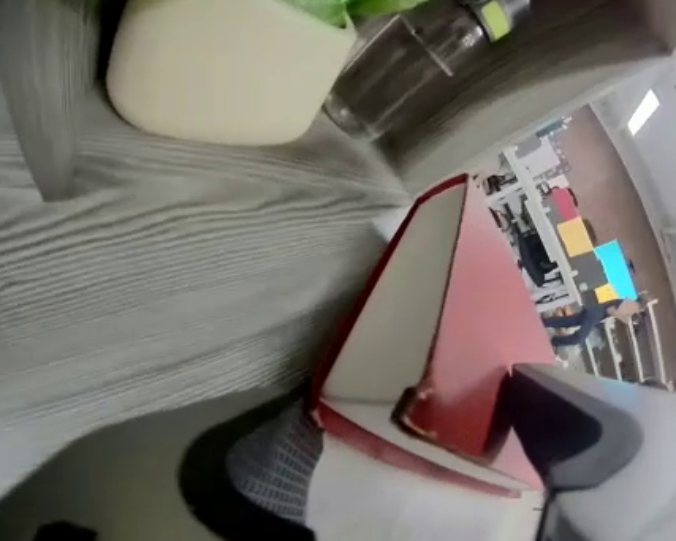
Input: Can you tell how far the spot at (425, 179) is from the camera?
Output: Around 220 mm
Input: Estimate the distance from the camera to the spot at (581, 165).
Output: Around 2616 mm
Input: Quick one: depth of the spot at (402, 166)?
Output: Around 234 mm
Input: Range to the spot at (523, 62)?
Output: Around 118 mm
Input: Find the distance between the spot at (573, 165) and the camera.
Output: Around 2726 mm
